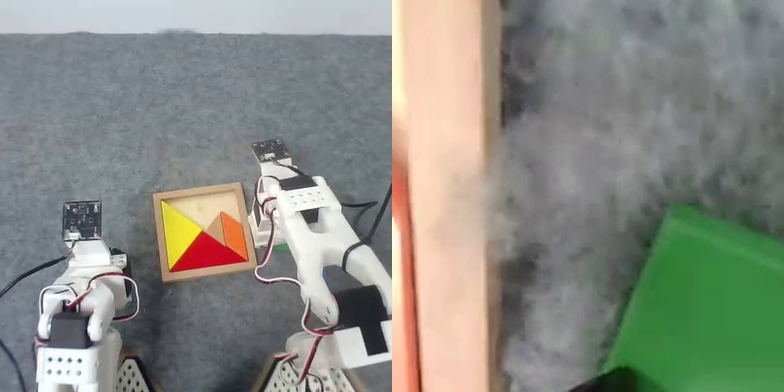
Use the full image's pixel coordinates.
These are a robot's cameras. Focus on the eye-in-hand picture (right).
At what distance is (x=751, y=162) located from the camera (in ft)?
0.362

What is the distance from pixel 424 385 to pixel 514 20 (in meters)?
0.053

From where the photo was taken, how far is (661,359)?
11.8cm

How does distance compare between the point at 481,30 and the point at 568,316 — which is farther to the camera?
the point at 568,316

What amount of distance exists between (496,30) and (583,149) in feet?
0.063

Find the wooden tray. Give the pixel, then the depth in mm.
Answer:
[443,100], 105 mm

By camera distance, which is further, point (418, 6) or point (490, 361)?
point (490, 361)

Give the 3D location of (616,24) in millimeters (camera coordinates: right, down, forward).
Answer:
(4, -21, 105)

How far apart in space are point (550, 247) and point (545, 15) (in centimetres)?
3.3

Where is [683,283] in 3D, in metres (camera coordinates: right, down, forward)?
(0.013, 0.012, 0.113)

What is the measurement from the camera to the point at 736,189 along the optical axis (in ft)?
0.368

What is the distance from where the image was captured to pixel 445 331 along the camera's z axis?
4.58 inches

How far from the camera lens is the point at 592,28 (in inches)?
4.16

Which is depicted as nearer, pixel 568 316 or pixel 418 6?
pixel 418 6

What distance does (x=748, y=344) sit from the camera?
114 millimetres

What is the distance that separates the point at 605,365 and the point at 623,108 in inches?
1.53

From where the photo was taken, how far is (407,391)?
120 mm

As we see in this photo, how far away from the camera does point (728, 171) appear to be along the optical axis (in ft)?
0.365

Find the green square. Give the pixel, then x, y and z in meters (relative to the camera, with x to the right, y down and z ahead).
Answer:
[750, 342], at (0.023, 0.021, 0.114)
